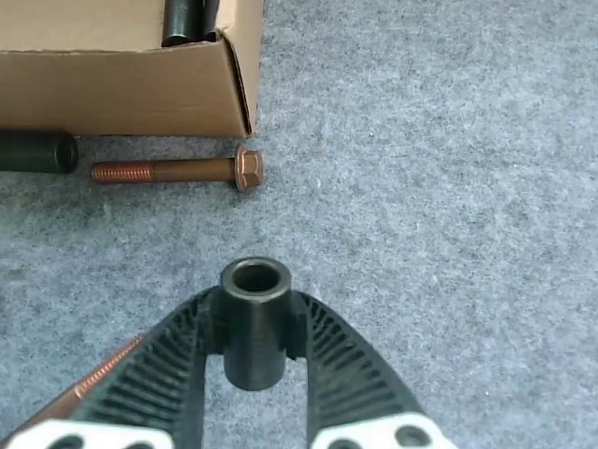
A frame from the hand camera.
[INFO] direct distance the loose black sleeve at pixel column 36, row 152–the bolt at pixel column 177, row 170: 5.6 centimetres
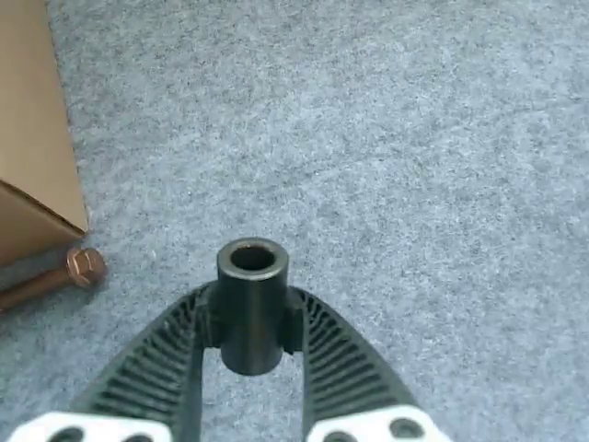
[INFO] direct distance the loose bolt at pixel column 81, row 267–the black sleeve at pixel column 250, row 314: 11.8 centimetres
